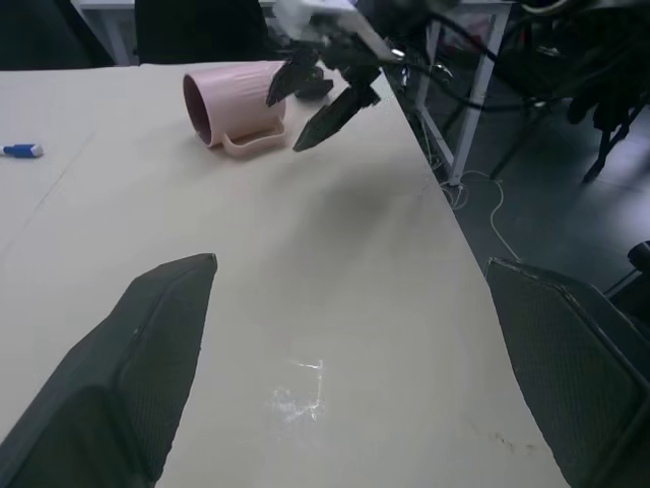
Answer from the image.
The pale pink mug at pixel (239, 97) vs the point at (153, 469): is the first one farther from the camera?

Yes

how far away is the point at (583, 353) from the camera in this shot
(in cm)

~6.7cm

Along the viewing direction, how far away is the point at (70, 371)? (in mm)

~58mm

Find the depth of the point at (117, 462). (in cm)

~6.0cm

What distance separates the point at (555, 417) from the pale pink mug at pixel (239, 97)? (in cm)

~43.1cm

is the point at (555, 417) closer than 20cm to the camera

Yes

